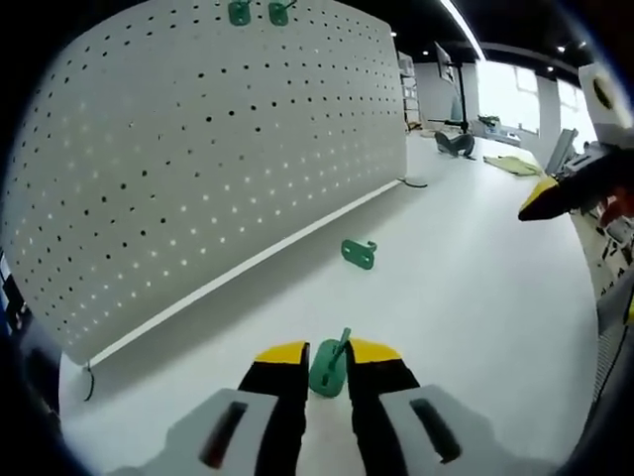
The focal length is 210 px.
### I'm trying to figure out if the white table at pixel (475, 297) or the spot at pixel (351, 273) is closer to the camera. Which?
The white table at pixel (475, 297), I think.

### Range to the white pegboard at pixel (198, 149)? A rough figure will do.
I'd say 16 cm.

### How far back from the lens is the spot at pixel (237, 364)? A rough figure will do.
About 14 cm.

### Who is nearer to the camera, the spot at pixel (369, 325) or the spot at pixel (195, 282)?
The spot at pixel (369, 325).

